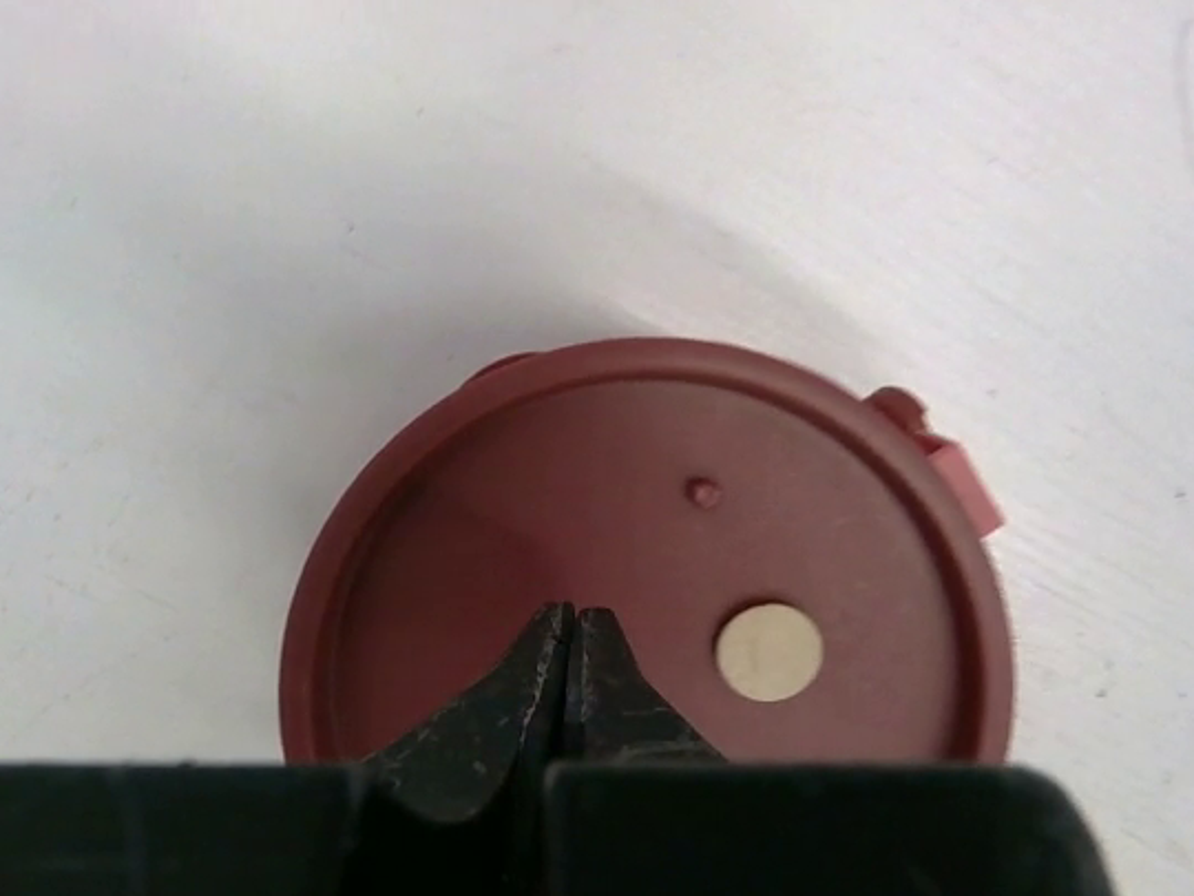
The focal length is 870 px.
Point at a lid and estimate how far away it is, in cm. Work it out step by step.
Location: (679, 485)
Opposite edges: (312, 549), (982, 549)
Span in the image = 982 - 312 = 670 px
Real span ≈ 12.9 cm
Depth = focal length * real span / span in the image = 870 * 12.9 / 670 = 16.8 cm
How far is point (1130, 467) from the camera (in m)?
0.24
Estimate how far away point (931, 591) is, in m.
0.17
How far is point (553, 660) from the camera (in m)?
0.12
